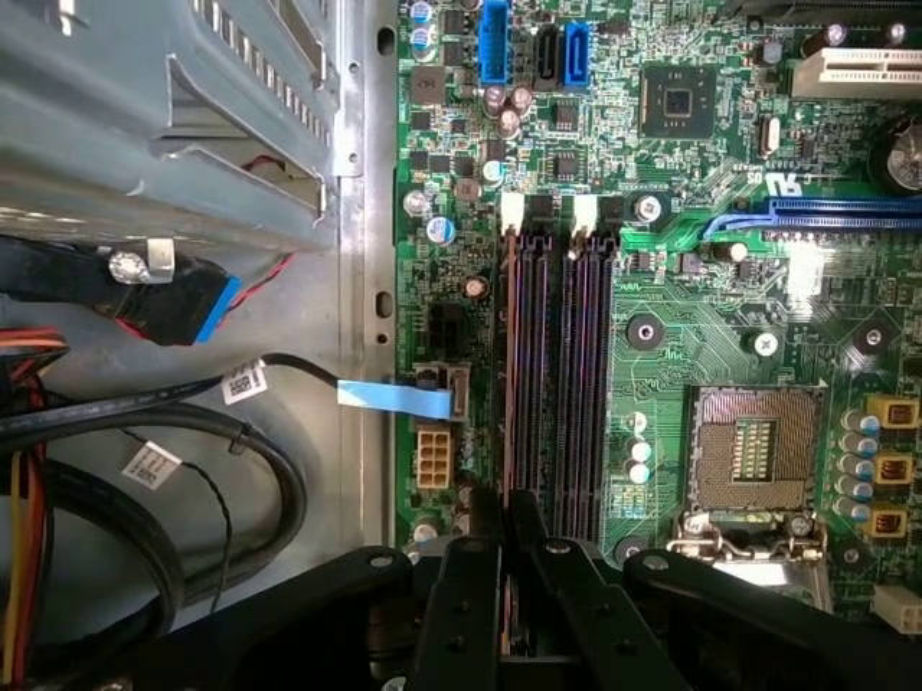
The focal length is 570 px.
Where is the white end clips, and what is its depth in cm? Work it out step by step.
Position in the image: (512, 212)
Endpoints: (512, 193), (512, 235)
Apparent size = 235 - 193 = 42 px
True size ≈ 1.2 cm
Distance = focal length × true size / apparent size = 570 × 1.2 / 42 = 16.3 cm
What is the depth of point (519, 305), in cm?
17.6
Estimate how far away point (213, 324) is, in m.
0.161
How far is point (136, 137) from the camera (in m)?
0.070
